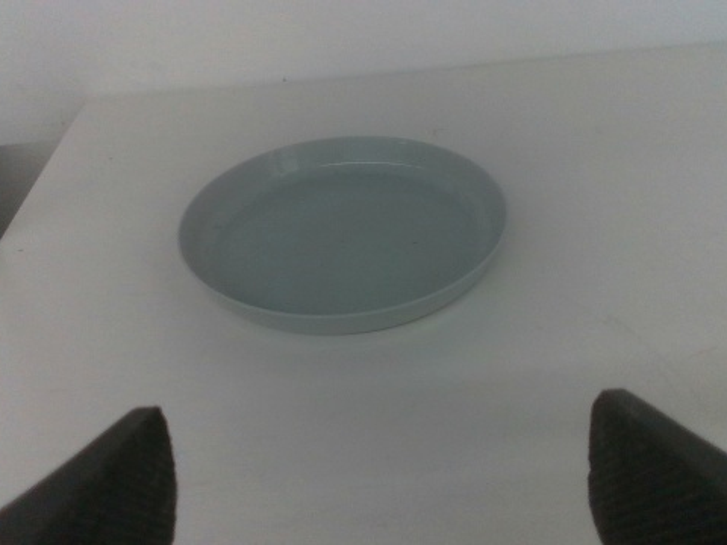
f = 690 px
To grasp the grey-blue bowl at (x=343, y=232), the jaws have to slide left.
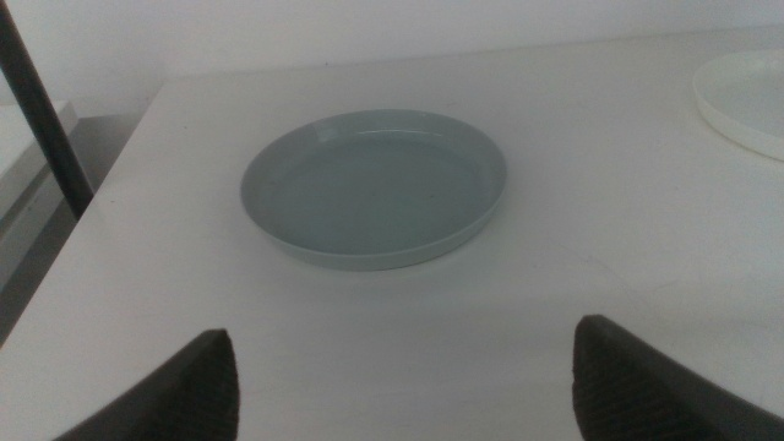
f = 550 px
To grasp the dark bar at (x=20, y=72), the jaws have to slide left.
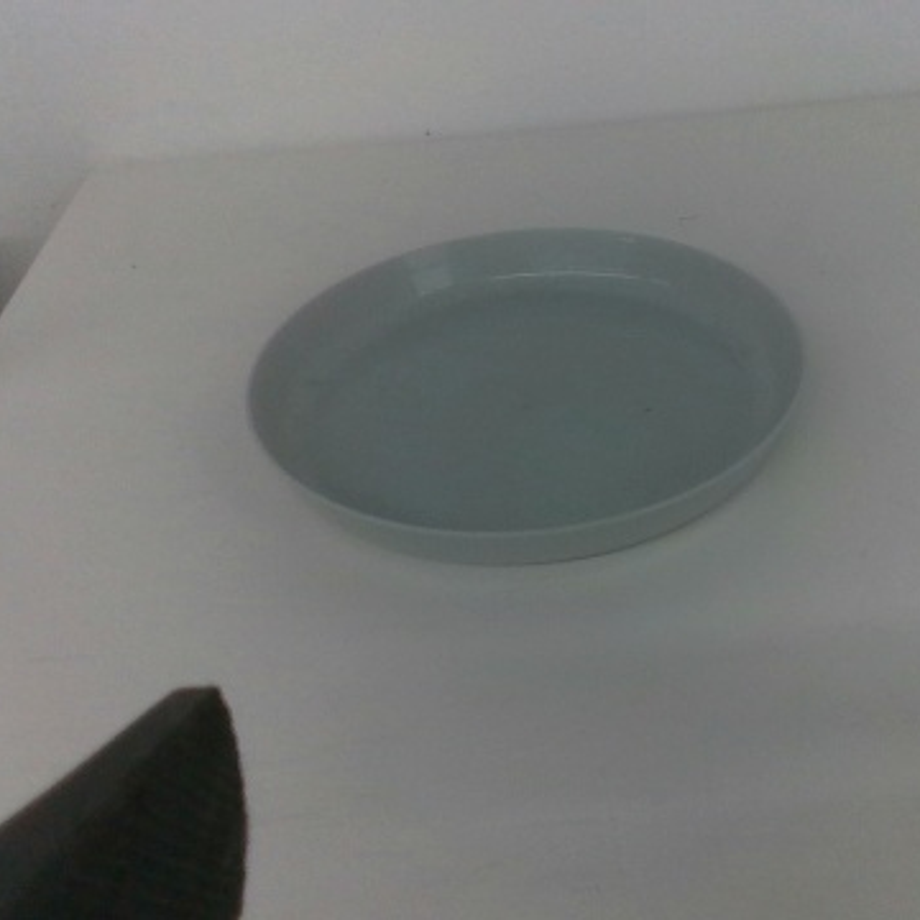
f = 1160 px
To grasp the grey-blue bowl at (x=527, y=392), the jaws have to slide left.
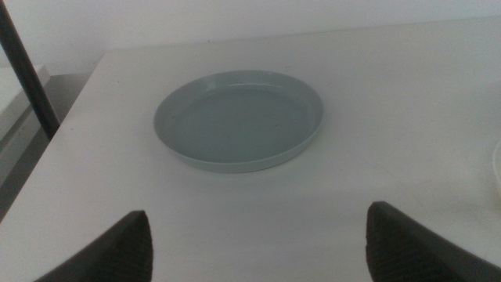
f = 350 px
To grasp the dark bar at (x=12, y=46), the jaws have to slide left.
